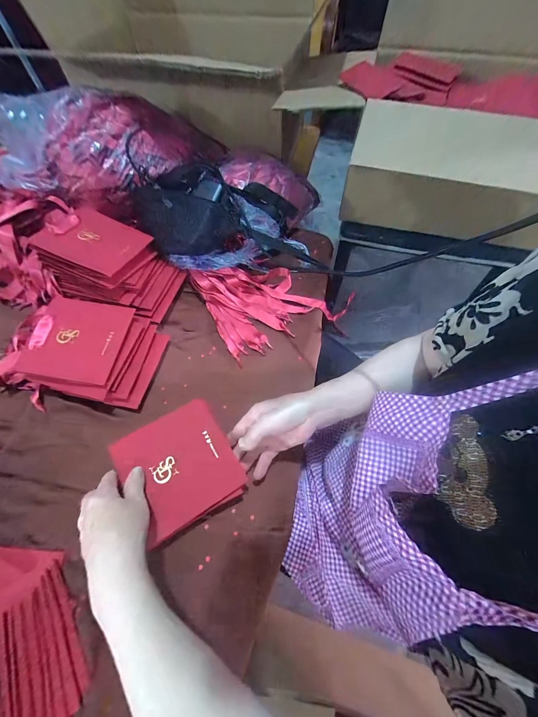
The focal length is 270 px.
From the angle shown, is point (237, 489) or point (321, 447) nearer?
point (237, 489)

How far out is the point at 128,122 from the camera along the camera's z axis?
0.582 m

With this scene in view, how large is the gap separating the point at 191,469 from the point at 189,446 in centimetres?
3.0

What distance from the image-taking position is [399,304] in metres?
1.084

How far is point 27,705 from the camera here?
253 millimetres

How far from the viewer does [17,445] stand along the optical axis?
0.407 metres

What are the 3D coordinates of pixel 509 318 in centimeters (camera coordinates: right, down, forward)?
(22.0, -3.7, 24.3)

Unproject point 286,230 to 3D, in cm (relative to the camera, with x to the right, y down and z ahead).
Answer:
(3.9, -29.1, 60.1)

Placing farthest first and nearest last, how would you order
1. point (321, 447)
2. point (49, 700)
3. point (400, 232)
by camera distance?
point (400, 232) > point (321, 447) > point (49, 700)

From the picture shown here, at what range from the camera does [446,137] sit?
483 mm

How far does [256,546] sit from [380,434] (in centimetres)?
22.1

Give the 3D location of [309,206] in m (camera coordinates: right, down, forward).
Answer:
(0.104, -0.392, 0.685)

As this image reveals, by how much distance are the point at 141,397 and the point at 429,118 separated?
683mm

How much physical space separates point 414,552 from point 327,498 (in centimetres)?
21.2

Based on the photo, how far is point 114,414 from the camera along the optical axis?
1.406 feet

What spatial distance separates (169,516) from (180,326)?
0.322m

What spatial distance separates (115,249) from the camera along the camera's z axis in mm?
479

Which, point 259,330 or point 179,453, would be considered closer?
point 179,453

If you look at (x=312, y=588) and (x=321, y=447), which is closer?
(x=312, y=588)

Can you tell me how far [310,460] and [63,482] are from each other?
381 millimetres

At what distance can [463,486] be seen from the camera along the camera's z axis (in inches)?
8.63

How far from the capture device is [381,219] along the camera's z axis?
67.6 cm

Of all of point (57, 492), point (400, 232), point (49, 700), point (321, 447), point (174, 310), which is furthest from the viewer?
point (400, 232)
